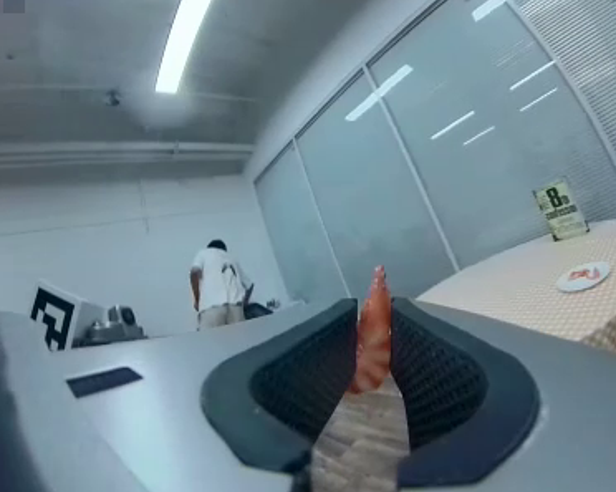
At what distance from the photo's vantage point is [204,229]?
2.96m

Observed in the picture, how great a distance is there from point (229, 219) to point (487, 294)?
2.87 m

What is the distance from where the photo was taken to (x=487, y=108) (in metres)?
1.00

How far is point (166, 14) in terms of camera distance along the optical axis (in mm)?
1593

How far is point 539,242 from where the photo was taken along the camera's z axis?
2.866ft

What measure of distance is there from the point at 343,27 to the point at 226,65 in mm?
1530

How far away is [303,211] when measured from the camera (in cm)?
252.8

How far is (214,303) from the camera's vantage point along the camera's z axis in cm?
210.8

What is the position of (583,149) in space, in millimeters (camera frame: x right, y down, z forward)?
(1316, -381, 682)

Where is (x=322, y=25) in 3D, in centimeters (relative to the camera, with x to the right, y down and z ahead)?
(2.1, -199.7, 174.8)

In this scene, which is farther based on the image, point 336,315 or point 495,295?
point 495,295

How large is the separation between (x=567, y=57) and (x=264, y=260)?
3.29 m

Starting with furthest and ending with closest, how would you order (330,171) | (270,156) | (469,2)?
(270,156), (330,171), (469,2)

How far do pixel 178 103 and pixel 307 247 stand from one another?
2.29m

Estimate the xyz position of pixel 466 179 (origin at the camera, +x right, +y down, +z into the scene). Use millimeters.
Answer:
(920, -356, 1232)

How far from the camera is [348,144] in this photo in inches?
73.76

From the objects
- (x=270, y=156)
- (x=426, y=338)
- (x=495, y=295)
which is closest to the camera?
(x=426, y=338)

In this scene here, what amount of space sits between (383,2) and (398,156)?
1.25 m

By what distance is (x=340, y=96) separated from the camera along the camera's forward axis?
1.82 meters

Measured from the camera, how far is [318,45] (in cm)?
184.6

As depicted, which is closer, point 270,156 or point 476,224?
point 476,224

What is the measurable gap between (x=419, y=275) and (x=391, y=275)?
24.4cm

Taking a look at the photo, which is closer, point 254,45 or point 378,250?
point 378,250
